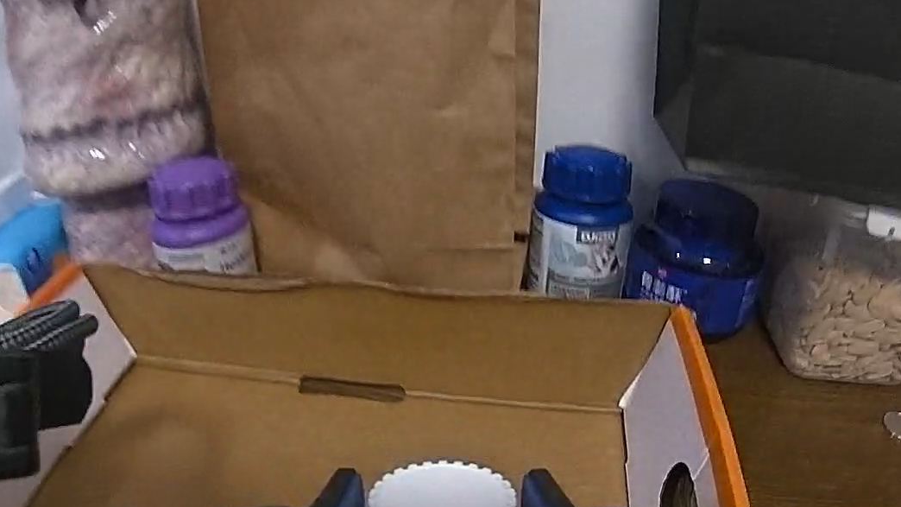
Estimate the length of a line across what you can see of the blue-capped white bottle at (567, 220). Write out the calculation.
True size ≈ 6.2 cm
Endpoints: (532, 215), (631, 230)
Size in the image = √((631 - 532)² + (230 - 215)²) = 100 px
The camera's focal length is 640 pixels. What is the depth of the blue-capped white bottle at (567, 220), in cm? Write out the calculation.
Distance from the camera = focal length × true size / size in the image = 640 × 6.2 / 100 = 39.7 cm
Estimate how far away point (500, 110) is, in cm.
33.8
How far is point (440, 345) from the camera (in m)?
0.32
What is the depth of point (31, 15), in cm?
28.2
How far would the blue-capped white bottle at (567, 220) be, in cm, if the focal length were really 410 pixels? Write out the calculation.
Distance from the camera = focal length × true size / size in the image = 410 × 6.2 / 100 = 25.4 cm
